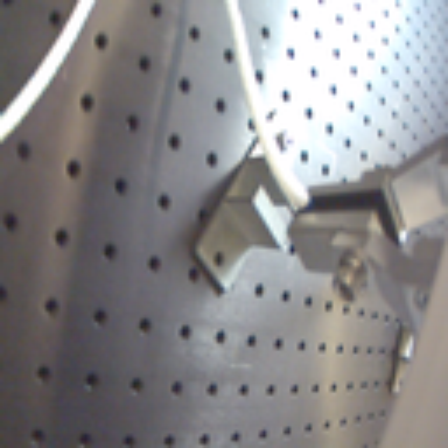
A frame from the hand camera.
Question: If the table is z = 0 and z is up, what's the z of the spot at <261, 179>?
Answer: 1.5 centimetres

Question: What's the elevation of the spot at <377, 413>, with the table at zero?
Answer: 0.0 centimetres

